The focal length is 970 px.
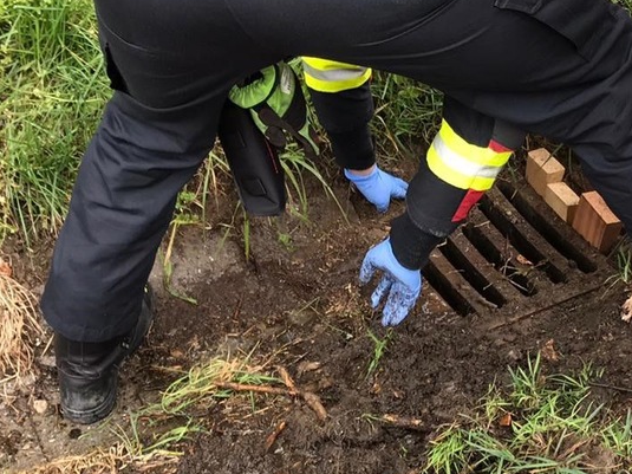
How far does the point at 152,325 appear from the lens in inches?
107

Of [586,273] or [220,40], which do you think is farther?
[586,273]

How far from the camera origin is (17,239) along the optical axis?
8.98 feet

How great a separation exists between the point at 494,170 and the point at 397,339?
58cm

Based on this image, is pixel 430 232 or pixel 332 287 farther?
pixel 332 287

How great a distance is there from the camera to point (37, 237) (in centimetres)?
274

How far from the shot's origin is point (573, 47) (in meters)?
1.92

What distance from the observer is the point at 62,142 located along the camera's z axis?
8.94 ft

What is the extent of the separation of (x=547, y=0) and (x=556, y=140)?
359 mm

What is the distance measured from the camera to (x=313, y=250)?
2.88m

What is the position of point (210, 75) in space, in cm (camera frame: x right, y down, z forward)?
(-20, -31, 195)

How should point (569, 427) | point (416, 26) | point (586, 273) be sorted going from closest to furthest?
point (416, 26) < point (569, 427) < point (586, 273)

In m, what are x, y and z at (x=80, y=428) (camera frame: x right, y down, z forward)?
(-0.58, 0.48, 2.51)

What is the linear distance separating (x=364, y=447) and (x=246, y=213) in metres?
0.87

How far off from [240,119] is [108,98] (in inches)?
27.3

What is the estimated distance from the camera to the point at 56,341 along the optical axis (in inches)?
96.2

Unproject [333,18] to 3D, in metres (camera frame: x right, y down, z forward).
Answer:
(0.03, -0.38, 1.72)

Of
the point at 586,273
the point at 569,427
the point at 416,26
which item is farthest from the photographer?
the point at 586,273

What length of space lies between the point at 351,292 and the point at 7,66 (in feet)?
3.74

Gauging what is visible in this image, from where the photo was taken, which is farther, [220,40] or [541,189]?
[541,189]

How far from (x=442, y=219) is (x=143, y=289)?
28.7 inches

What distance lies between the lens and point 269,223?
2.89m

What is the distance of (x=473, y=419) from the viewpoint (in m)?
2.22
